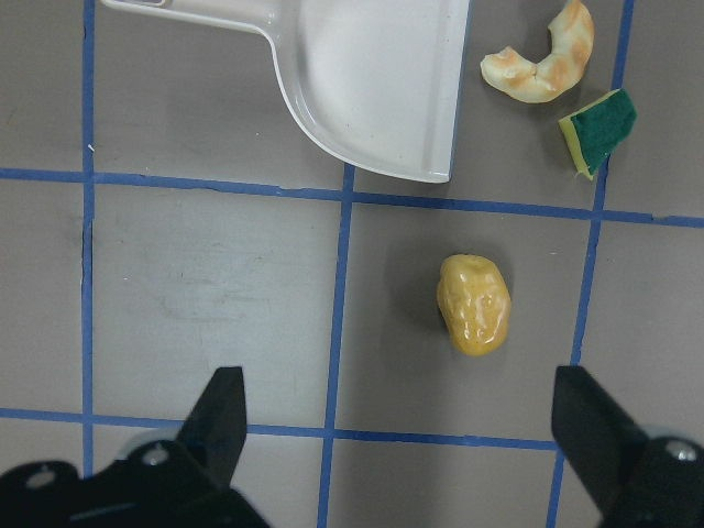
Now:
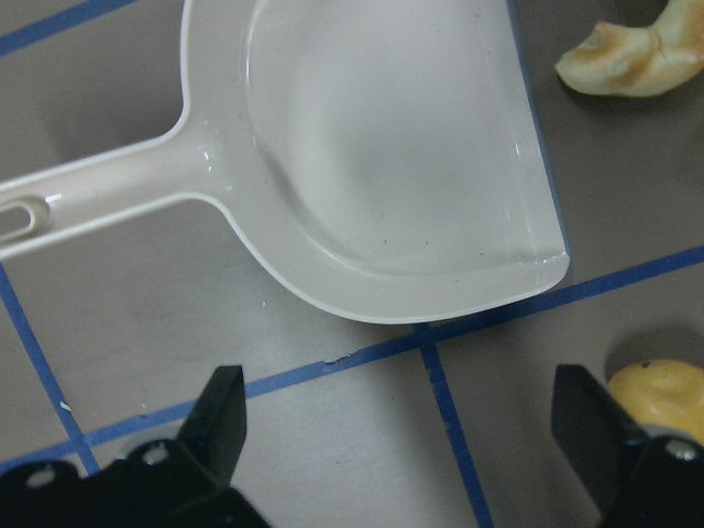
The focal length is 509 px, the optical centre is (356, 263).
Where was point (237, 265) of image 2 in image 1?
[248, 103]
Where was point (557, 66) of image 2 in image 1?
[481, 62]
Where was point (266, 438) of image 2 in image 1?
[221, 222]
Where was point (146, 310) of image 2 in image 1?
[177, 107]
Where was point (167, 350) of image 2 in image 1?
[179, 138]
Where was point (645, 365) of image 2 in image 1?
[466, 254]
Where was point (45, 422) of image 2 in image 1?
[72, 154]
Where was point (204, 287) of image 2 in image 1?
[221, 108]
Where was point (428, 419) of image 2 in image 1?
[329, 248]
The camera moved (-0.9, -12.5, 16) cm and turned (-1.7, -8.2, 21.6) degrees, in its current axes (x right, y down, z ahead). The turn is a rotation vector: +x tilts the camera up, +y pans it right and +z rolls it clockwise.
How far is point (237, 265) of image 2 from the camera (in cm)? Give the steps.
Match in image 1: (248, 103)
Lens distortion: small
Corrected for the turn = (248, 103) rotated by (1.7, 8.2, -21.6) degrees = (267, 128)
Disparity in y = 128 - 265 = -137 px
Pixels from centre = 128 - 263 = -135 px
Depth = (focal length * move down - pixels from centre * move ahead) / disparity = (509 * (-12.5) - (-135) * 16) / (-137) = (-6362.5 - (-2160)) / (-137) = -4202.5 / (-137) = 30.7 cm
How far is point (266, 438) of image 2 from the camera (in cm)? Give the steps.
Match in image 1: (221, 222)
Lens distortion: small
Corrected for the turn = (221, 222) rotated by (1.7, 8.2, -21.6) degrees = (287, 246)
Disparity in y = 246 - 438 = -192 px
Pixels from centre = 246 - 263 = -17 px
Depth = (focal length * move down - pixels from centre * move ahead) / disparity = (509 * (-12.5) - (-17) * 16) / (-192) = (-6362.5 - (-272)) / (-192) = -6090.5 / (-192) = 31.7 cm
